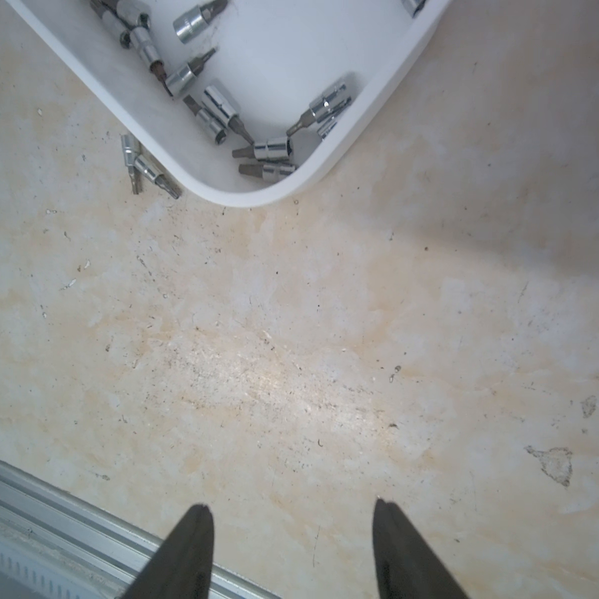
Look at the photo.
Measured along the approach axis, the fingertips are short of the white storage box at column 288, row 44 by 17.1cm.
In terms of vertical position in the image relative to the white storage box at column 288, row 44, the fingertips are further down.
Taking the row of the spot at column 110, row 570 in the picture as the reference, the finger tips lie above it.
